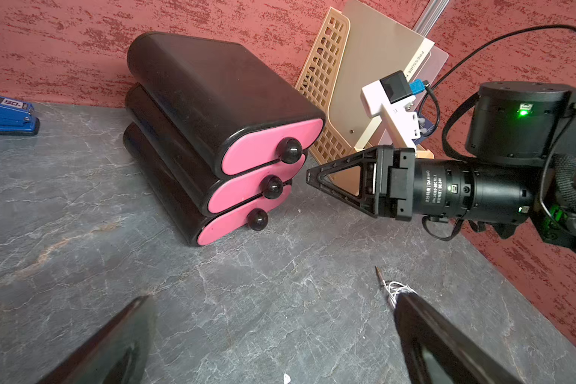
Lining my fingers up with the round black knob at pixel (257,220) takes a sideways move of 26 mm to the left.
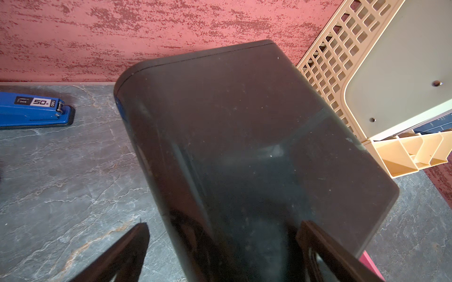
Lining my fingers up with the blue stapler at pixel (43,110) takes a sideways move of 268 mm to the left.
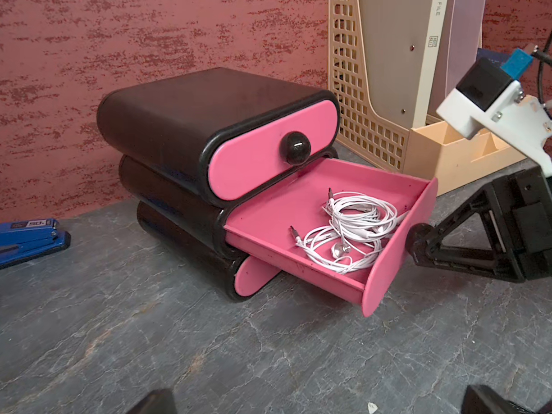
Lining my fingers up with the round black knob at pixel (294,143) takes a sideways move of 25 mm to the left.
